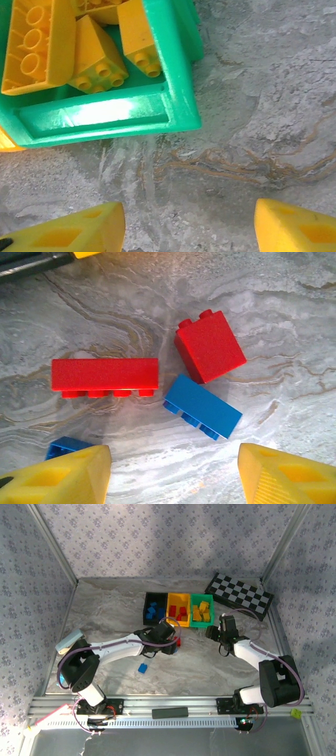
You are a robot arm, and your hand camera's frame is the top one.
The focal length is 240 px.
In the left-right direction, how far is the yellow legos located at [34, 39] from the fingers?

Best guess: 90 mm to the left.

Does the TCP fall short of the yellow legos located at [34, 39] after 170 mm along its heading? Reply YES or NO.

NO

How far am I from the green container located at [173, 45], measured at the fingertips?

67 mm from the fingertips.

